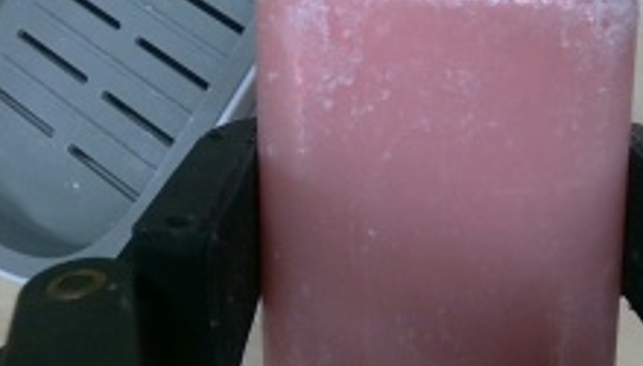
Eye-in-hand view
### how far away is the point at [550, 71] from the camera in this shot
Depth: 74 millimetres.

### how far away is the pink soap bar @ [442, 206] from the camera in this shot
Depth: 78 millimetres.

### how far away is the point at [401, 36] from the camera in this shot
Depth: 75 millimetres.

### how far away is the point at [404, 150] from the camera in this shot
Depth: 78 millimetres.

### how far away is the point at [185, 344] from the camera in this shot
Depth: 74 millimetres.

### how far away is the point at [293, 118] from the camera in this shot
Depth: 79 millimetres.

